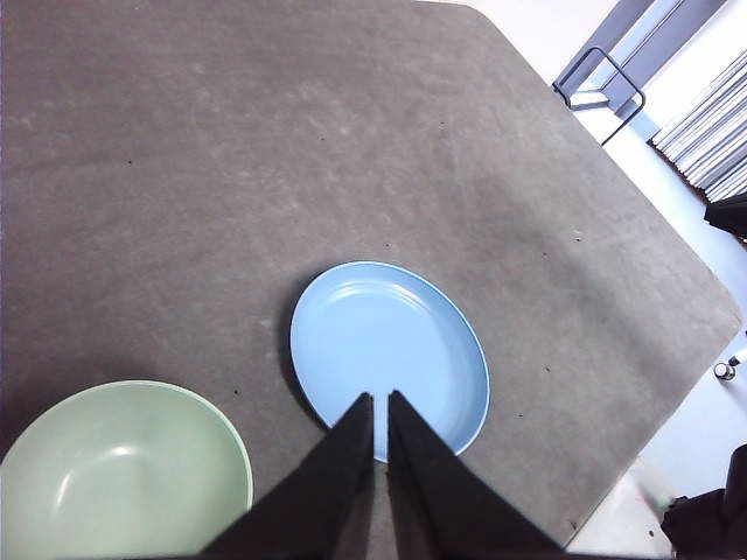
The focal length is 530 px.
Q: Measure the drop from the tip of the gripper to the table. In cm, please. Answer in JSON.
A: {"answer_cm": 29.3}
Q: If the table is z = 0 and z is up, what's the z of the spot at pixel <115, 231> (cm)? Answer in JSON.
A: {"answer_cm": 0.0}
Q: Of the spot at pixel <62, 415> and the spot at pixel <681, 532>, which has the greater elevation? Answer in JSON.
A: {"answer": "spot at pixel <62, 415>"}
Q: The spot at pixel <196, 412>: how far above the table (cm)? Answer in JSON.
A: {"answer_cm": 3.5}
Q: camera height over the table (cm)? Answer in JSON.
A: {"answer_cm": 39.7}
